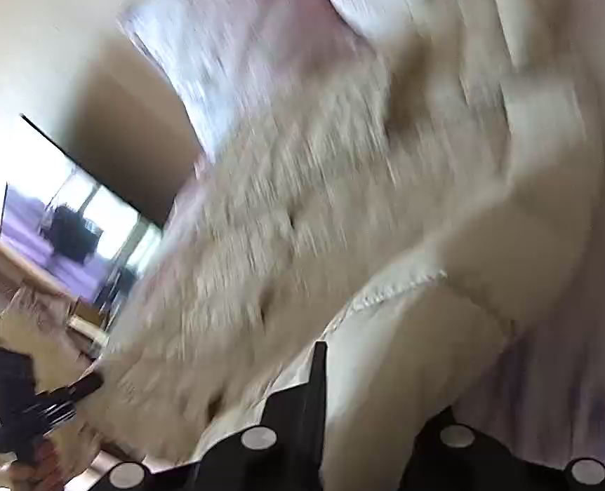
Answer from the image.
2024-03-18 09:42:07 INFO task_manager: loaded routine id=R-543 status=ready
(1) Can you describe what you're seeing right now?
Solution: It's a tilted, blurry view of rumpled beige and cream bedding with a pale pillow, black gripper parts at the edges, and a bright window in the background.
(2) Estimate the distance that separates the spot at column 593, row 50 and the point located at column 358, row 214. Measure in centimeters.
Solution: 24.0 centimeters
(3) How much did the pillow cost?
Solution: I can't tell its price from here.
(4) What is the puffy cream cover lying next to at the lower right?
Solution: Purplish fabric
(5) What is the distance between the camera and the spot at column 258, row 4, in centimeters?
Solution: 63.8 centimeters
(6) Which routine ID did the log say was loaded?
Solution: The log says routine R-543 was loaded.
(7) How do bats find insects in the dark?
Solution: Many bats use echolocation, making high-pitched calls and listening for the echoes.
